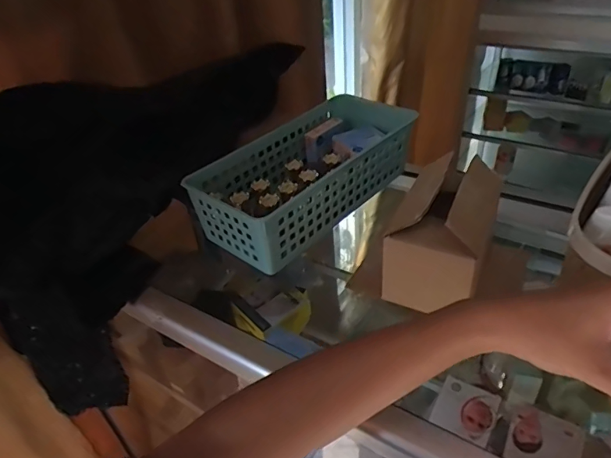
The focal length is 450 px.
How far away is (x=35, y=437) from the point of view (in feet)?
2.314

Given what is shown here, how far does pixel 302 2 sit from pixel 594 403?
771 mm

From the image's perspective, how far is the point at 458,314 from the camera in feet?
1.010

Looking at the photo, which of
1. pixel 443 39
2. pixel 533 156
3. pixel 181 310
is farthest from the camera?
pixel 533 156

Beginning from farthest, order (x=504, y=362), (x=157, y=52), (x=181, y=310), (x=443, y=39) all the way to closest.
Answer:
(x=443, y=39) > (x=157, y=52) > (x=504, y=362) > (x=181, y=310)

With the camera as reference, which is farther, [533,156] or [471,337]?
[533,156]

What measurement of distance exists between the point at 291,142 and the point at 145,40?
1.599 feet

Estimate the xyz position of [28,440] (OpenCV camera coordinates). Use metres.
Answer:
(-0.427, 0.326, 0.700)

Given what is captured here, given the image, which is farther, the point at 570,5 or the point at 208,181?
the point at 570,5

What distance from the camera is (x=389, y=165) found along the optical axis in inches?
23.32

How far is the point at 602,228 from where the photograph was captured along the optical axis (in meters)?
0.388

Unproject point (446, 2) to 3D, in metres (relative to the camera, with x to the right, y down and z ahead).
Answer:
(0.423, -0.681, 1.360)

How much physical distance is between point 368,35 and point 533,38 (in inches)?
30.74

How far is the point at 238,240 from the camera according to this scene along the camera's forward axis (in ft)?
1.637

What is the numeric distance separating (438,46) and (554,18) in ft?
1.587

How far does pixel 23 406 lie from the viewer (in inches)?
27.16

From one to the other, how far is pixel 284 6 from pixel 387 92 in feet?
1.653

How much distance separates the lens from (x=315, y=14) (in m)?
0.851

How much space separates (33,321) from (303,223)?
357mm

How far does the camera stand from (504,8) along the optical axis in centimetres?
158.0

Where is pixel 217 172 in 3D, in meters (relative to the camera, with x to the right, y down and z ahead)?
(-0.106, -0.068, 0.546)

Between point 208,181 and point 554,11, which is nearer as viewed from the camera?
point 208,181

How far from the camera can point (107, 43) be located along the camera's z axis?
2.674ft
